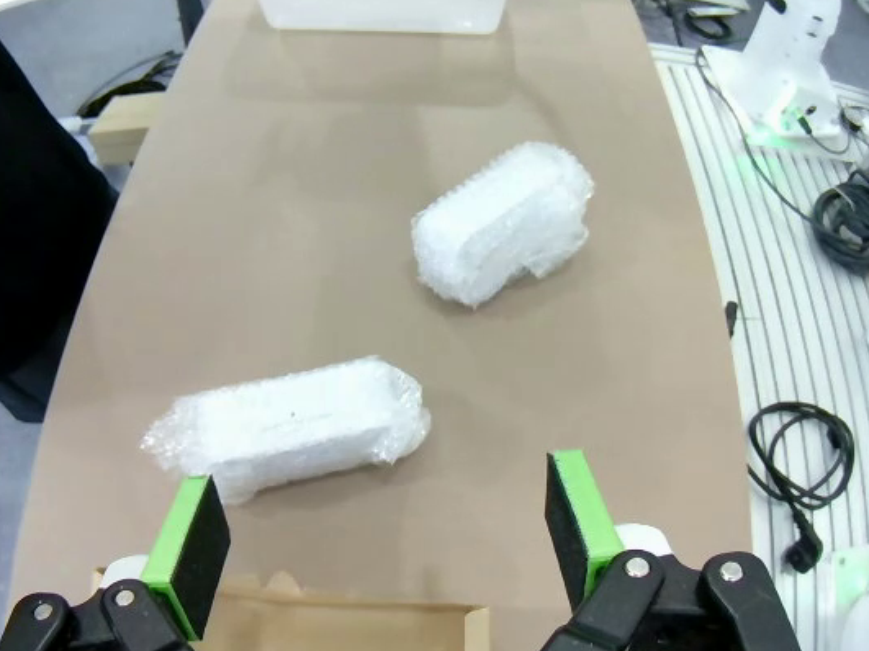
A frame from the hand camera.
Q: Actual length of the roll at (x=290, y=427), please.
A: 0.174 m.
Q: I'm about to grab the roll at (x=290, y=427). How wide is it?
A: 0.071 m.
